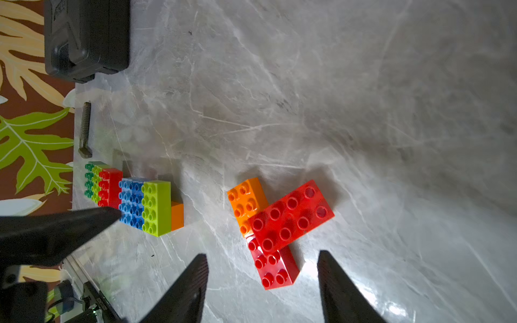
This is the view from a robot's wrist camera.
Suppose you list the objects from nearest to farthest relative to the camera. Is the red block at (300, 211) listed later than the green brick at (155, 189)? no
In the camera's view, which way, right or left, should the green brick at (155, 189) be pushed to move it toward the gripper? right
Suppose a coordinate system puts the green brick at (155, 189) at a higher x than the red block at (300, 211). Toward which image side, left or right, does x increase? left
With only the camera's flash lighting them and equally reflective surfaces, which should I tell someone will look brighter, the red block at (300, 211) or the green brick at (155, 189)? the red block
